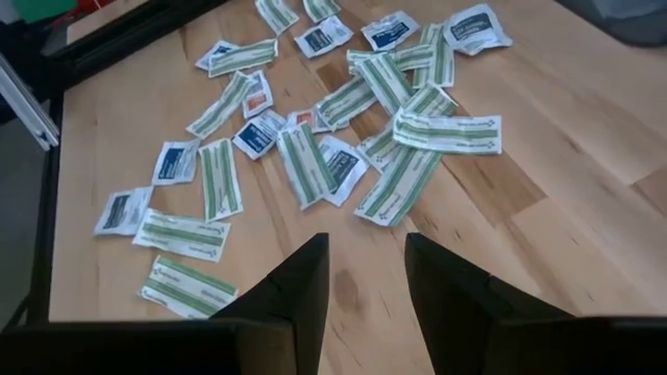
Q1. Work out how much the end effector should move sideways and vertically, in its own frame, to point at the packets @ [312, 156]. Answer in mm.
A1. left 35, then down 24

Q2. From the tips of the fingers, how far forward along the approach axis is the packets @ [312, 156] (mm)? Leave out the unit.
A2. 189

